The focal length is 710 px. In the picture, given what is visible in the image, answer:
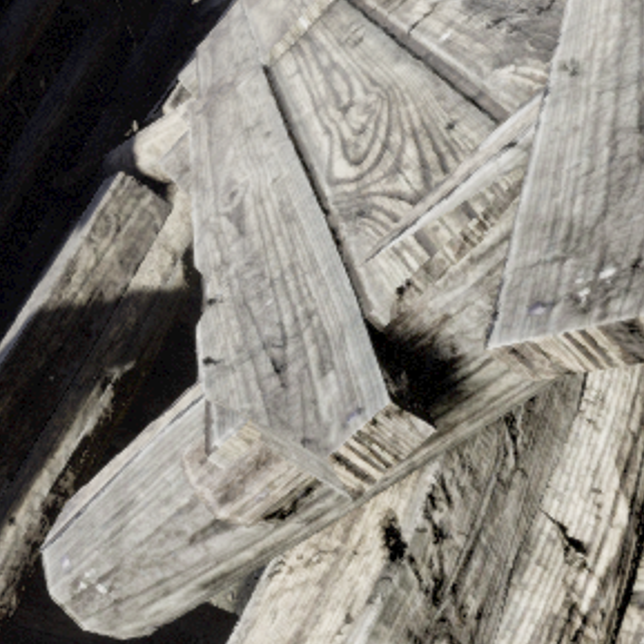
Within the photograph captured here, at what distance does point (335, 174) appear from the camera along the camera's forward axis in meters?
1.72

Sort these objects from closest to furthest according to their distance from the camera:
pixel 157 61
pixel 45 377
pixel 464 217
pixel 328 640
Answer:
pixel 464 217
pixel 328 640
pixel 45 377
pixel 157 61

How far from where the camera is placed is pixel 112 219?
5.37 meters

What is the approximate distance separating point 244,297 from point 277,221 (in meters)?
0.24

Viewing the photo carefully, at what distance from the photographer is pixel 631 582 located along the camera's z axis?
179 cm

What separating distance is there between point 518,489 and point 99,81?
6.19 m

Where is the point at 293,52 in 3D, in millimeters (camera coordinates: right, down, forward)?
(-78, -976, 2808)

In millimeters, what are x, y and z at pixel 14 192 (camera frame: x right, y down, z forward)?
(-2220, -920, 5961)

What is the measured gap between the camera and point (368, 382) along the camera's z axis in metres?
1.06

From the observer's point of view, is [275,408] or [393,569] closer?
[275,408]

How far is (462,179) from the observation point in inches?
47.9

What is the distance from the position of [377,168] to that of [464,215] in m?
0.43

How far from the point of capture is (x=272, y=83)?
8.95ft

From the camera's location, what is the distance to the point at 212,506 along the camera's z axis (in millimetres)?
1354

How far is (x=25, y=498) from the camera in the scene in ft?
15.8

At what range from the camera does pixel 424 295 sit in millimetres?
1221

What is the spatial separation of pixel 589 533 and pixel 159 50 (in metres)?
6.66

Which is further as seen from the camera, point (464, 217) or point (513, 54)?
point (513, 54)

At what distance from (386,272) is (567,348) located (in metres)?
0.46

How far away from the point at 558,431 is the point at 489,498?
0.29 m

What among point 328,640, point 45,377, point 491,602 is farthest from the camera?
point 45,377

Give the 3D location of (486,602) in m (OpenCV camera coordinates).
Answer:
(0.37, 0.64, 1.52)

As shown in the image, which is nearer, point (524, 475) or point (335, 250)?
point (335, 250)
